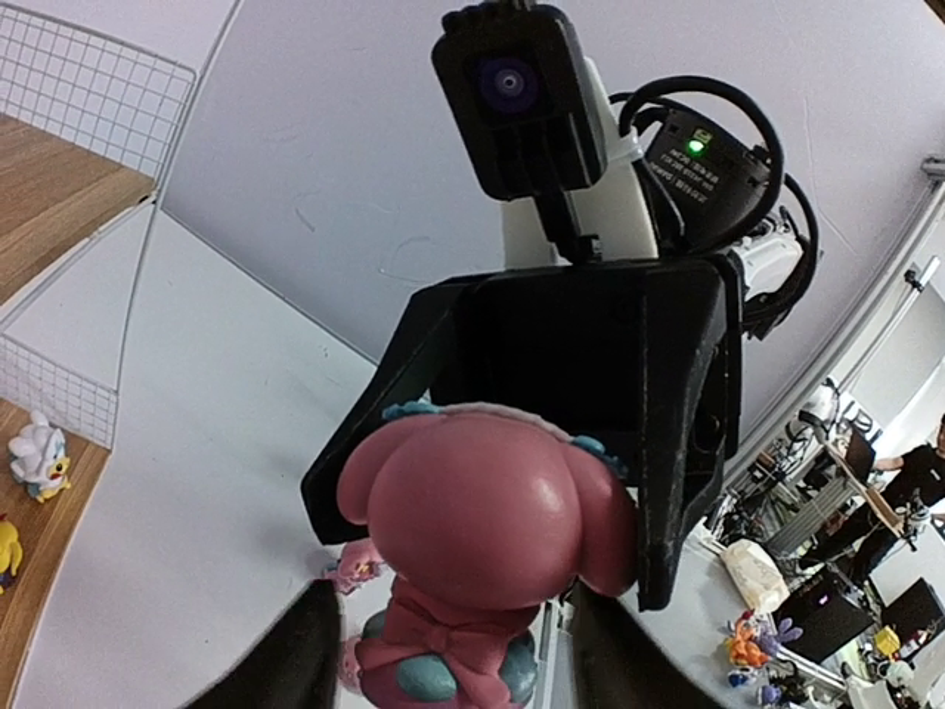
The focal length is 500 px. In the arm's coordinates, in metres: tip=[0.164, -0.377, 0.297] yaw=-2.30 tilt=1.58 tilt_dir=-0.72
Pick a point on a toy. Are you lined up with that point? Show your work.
Toy: pixel (37, 451)
Where the gripper would land if it went straight down: (457, 607)
Error right in the image ≈ -0.201 m
Error up in the image ≈ 0.136 m
Image right, in the arm's axes = (cos(yaw), sin(yaw)) = (cos(-2.30), sin(-2.30)) = (-0.666, -0.746)
Image up, in the arm's axes = (-sin(yaw), cos(yaw)) = (0.746, -0.666)
Move = error right × image right + error up × image up = -0.201 × (-0.666, -0.746) + 0.136 × (0.746, -0.666) = (0.235, 0.059) m
Target = tip + move = (0.164, -0.377) + (0.235, 0.059) = (0.399, -0.318) m
Distance to move = √(0.235² + 0.059²) = 0.242 m
Lined up (within 0.02 m)? 0.242 ≥ 0.02, so no
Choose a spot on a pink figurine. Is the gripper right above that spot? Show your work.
Pink figurine: pixel (488, 508)
Where the gripper would land if it went straight down: (457, 607)
Error right in the image ≈ -0.012 m, ignoring height (the point only appears right of the landing spot because of the viewpoint)
Error up in the image ≈ -0.004 m
Image right, in the arm's axes = (cos(yaw), sin(yaw)) = (cos(-2.30), sin(-2.30)) = (-0.666, -0.746)
Image up, in the arm's axes = (-sin(yaw), cos(yaw)) = (0.746, -0.666)
Move = error right × image right + error up × image up = -0.012 × (-0.666, -0.746) + (-0.004) × (0.746, -0.666) = (0.005, 0.012) m
Target = tip + move = (0.164, -0.377) + (0.005, 0.012) = (0.169, -0.365) m
Distance to move = √(0.005² + 0.012²) = 0.013 m
Lined up (within 0.02 m)? 0.013 < 0.02, so yes
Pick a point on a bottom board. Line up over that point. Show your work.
Bottom board: pixel (47, 525)
Where the gripper would land if it went straight down: (457, 607)
Error right in the image ≈ -0.182 m
Error up in the image ≈ 0.124 m
Image right, in the arm's axes = (cos(yaw), sin(yaw)) = (cos(-2.30), sin(-2.30)) = (-0.666, -0.746)
Image up, in the arm's axes = (-sin(yaw), cos(yaw)) = (0.746, -0.666)
Move = error right × image right + error up × image up = -0.182 × (-0.666, -0.746) + 0.124 × (0.746, -0.666) = (0.214, 0.053) m
Target = tip + move = (0.164, -0.377) + (0.214, 0.053) = (0.378, -0.324) m
Distance to move = √(0.214² + 0.053²) = 0.220 m
Already lined up (within 0.02 m)? 0.220 ≥ 0.02, so no
